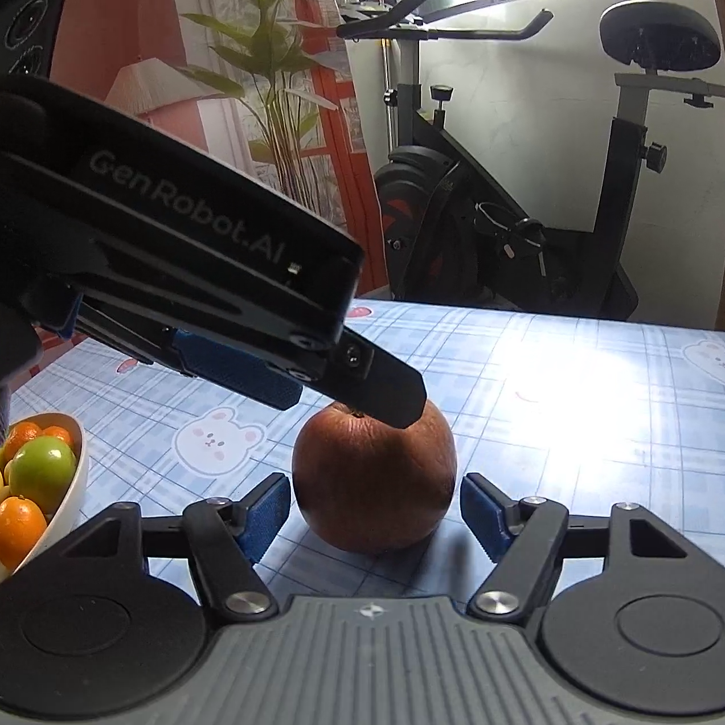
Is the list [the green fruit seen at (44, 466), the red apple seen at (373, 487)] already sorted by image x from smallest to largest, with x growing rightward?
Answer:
yes
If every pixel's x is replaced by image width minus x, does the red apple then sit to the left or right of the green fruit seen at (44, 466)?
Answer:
left
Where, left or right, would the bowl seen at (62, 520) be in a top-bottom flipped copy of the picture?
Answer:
left
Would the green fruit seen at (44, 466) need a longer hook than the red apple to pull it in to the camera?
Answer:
yes
